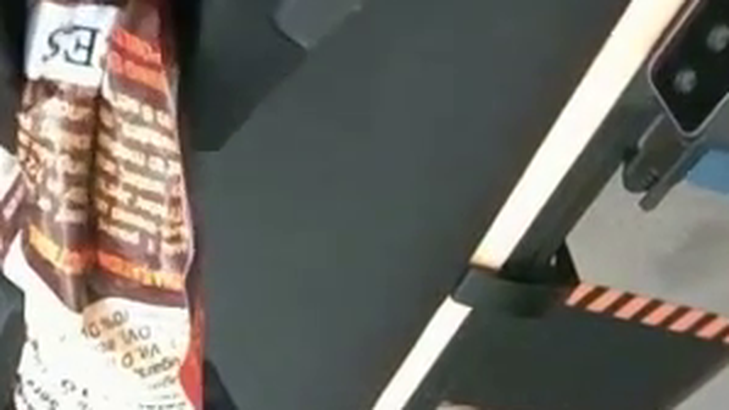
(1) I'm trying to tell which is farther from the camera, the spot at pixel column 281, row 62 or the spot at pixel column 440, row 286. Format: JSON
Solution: {"value": "spot at pixel column 440, row 286"}
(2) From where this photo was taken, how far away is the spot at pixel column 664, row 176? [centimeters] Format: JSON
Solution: {"value_cm": 33}
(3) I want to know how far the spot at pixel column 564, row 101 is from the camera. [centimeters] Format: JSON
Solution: {"value_cm": 35}
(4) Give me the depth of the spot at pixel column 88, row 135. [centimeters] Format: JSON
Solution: {"value_cm": 8}
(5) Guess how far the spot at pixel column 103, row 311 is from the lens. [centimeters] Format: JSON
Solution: {"value_cm": 9}
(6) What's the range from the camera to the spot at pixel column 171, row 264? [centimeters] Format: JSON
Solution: {"value_cm": 9}
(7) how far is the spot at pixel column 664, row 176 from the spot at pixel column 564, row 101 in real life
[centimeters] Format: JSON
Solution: {"value_cm": 5}
